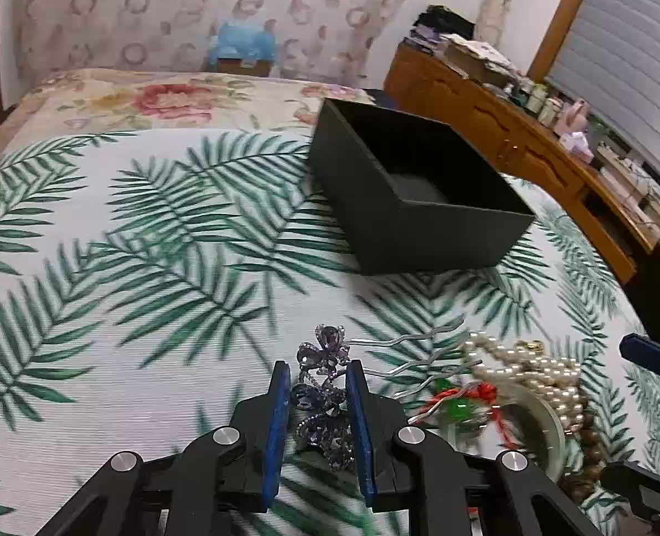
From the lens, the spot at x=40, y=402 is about 9.5 cm away.
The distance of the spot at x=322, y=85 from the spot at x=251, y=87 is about 32.9 cm.
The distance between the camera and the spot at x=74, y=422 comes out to 9.7 cm.
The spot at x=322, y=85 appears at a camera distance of 126.9 cm.
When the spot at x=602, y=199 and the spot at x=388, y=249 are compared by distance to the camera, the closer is the spot at x=388, y=249.
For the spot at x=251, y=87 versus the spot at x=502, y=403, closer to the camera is the spot at x=502, y=403.
